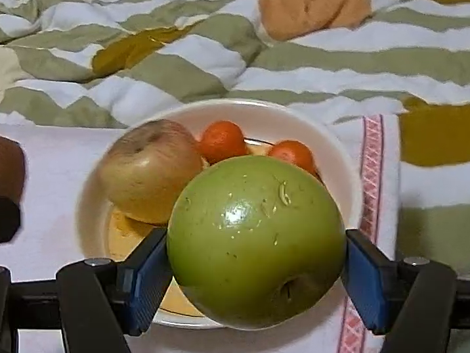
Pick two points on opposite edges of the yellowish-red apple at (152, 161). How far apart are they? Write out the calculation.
Real span ≈ 7.0 cm
Opposite edges: (120, 210), (179, 123)
Span in pixels = sqrt((179 - 120)^2 + (210 - 123)^2) = 105 px
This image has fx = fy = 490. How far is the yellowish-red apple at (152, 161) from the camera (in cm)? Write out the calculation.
Distance = focal length * real span / span in pixels = 490 * 7.0 / 105 = 32.7 cm
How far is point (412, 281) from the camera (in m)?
0.10
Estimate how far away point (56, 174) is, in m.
0.40
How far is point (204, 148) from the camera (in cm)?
37.0
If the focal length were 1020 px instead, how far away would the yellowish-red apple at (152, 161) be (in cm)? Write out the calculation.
Distance = focal length * real span / span in pixels = 1020 * 7.0 / 105 = 68.0 cm
